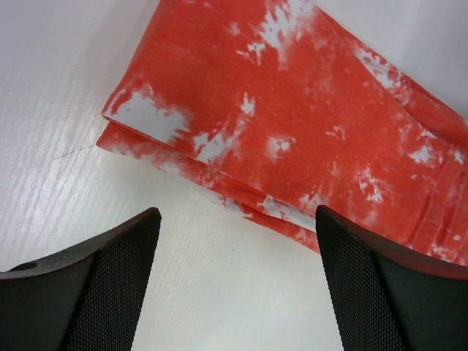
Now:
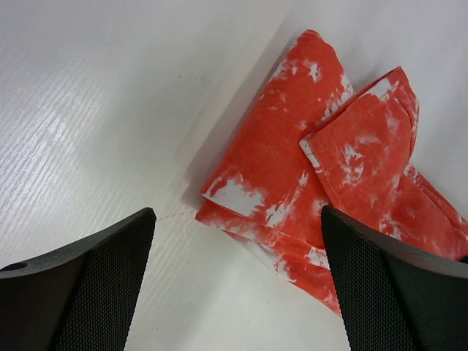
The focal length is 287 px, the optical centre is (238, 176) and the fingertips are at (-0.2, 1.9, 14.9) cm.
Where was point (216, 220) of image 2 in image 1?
[118, 144]
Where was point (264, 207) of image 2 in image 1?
[189, 133]
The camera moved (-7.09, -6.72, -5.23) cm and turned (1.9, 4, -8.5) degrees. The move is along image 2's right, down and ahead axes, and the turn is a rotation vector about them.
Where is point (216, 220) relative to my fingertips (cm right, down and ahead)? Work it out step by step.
Match in image 1: (118, 144)
Lens distortion: small
Without the rotation = (118, 144) rotated by (-1.9, -4, 8.5) degrees = (100, 133)
Shift in x = 100 - 216 = -116 px
Pixels from centre = 100 - 238 = -138 px
Depth = (focal length * move right - pixels from centre * move ahead) / shift = (287 * (-7.09) - (-138) * (-5.23)) / (-116) = (-2034.83 - 721.74) / (-116) = -2756.57 / (-116) = 23.8 cm
Right of the camera = (x - centre x) * depth / focal length = (216 - 238) * 23.8 / 287 = -1.8 cm
Down from the camera = (y - centre y) * depth / focal length = (220 - 176) * 23.8 / 287 = 3.6 cm
From the fingertips = (right, down, depth) - fingertips = (-1.8, 3.6, 23.8) - (-0.2, 1.9, 14.9) = (-1.6, 1.7, 8.9) cm
Between the fingers? no
